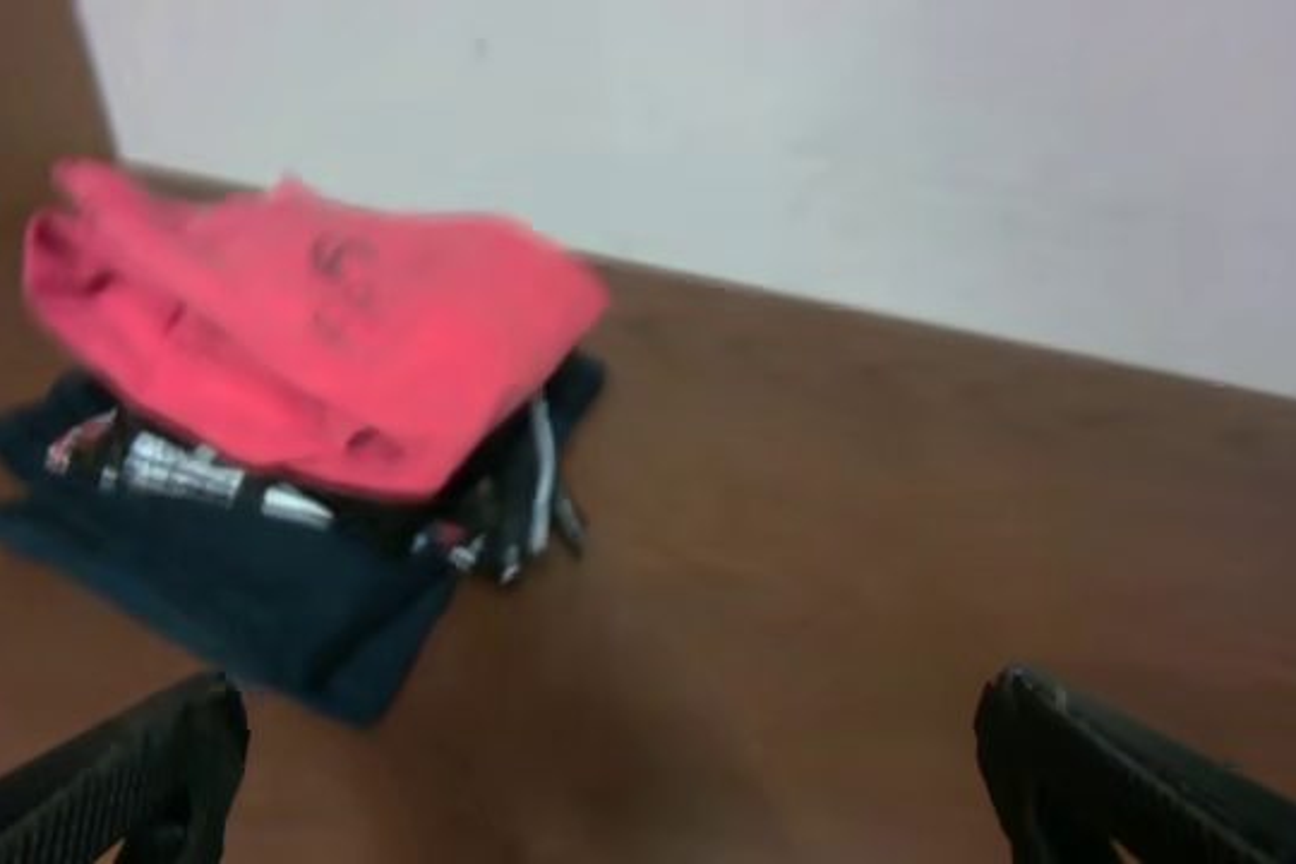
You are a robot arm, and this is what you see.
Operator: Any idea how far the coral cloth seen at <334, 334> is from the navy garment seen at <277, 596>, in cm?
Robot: Close to 12.5 centimetres.
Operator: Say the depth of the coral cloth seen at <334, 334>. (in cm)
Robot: That's 34.2 centimetres.
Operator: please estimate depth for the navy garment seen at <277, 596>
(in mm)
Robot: I'd estimate 360 millimetres.
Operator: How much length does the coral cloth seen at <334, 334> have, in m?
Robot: I make the coral cloth seen at <334, 334> about 0.236 metres.
